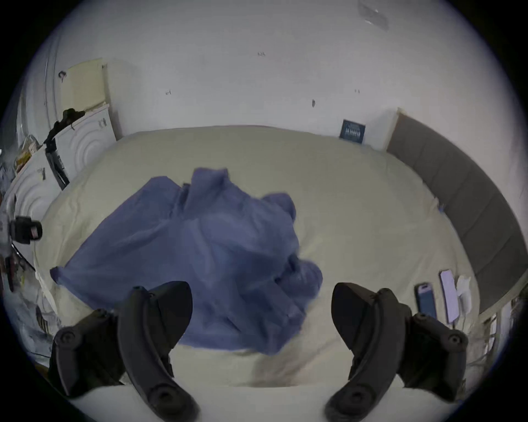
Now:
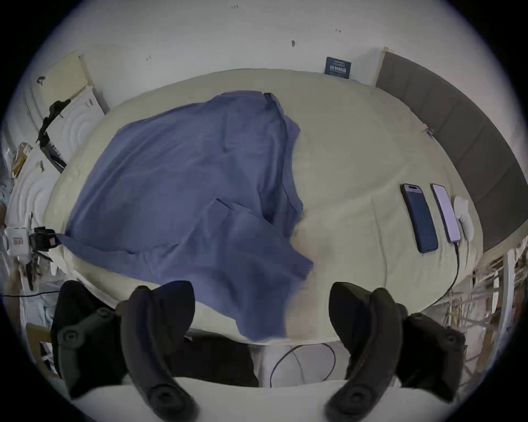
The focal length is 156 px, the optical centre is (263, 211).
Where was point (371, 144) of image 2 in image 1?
[394, 245]
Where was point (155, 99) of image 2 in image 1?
[169, 144]
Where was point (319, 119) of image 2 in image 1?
[349, 218]
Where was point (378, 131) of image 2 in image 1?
[399, 224]
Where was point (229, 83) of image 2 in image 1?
[250, 147]
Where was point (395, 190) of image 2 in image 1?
[411, 294]
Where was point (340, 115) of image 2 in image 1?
[367, 208]
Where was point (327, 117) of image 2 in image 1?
[356, 213]
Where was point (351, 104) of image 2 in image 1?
[374, 187]
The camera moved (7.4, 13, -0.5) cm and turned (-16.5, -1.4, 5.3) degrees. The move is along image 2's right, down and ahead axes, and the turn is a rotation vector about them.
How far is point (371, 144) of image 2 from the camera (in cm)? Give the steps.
In image 1: (394, 245)
Lens distortion: too large to triangulate
Estimated depth ≈ 29.5 cm
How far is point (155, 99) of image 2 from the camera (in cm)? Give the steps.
In image 1: (169, 144)
Lens distortion: too large to triangulate
Estimated depth ≈ 54.3 cm
